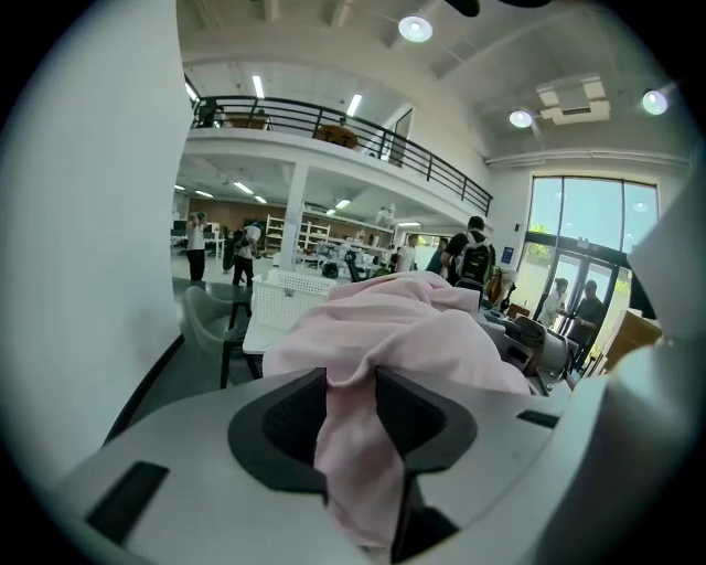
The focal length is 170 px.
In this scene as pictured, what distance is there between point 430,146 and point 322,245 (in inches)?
147.16

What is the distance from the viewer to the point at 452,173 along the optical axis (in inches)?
141.23

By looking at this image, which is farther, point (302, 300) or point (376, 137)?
point (376, 137)

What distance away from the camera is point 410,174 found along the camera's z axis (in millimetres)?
3081

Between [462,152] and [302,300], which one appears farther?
[462,152]

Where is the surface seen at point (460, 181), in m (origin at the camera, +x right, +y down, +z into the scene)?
(2.947, -2.734, 3.613)

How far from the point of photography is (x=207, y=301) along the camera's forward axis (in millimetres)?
904

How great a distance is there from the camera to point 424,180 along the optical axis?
3.19 meters

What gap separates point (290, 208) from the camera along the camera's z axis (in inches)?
109.81

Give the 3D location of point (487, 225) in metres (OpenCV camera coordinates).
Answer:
(4.047, -1.707, 4.021)

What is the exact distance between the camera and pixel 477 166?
372.7cm

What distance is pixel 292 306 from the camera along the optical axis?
0.70 m

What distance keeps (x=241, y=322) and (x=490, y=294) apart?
5162mm

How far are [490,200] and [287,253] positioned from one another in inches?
240.31

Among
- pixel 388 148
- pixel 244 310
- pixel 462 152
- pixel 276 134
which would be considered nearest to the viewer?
pixel 244 310

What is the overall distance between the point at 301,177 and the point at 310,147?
569 millimetres

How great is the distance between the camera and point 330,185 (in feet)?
13.81

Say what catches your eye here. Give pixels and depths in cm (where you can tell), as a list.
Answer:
- basket (288, 297): 68.7 cm
- garment (408, 320)
